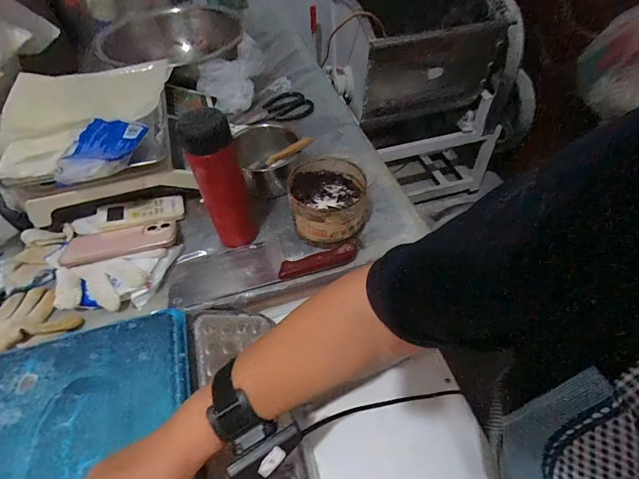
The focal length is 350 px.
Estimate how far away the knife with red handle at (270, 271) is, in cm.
54.0
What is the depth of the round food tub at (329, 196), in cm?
56.5
